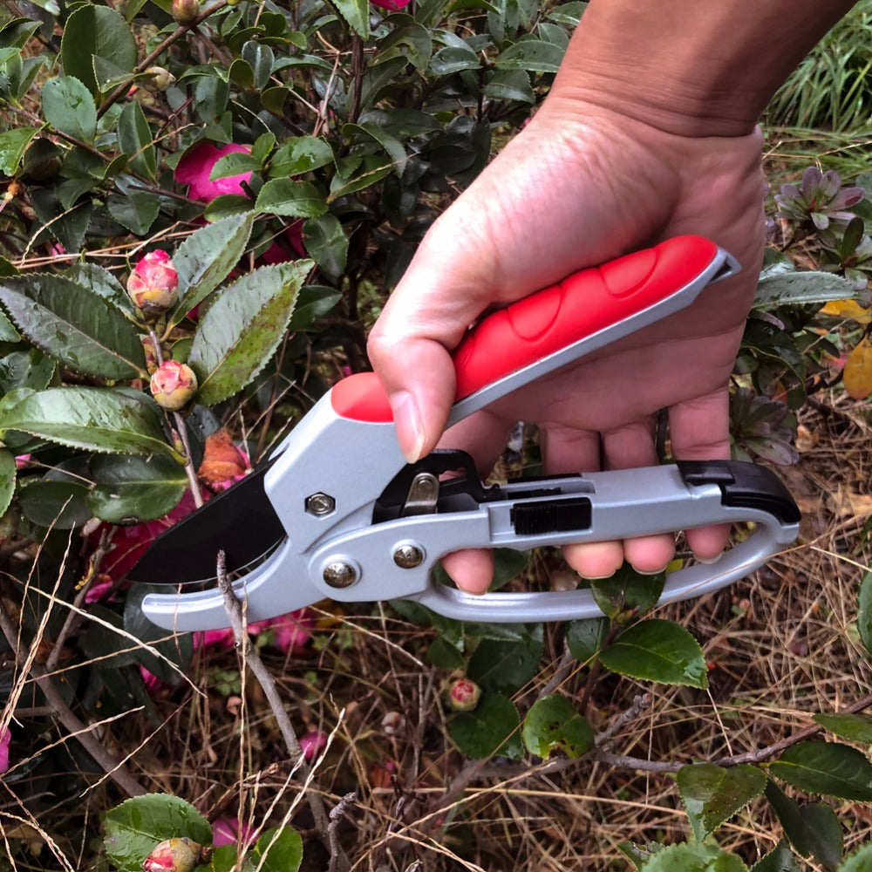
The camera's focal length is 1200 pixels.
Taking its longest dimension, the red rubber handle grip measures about 12.6 centimeters.
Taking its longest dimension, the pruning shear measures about 21.0 centimeters.
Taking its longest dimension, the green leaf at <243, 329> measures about 5.2 centimeters.
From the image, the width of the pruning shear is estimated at 8.9 centimeters.
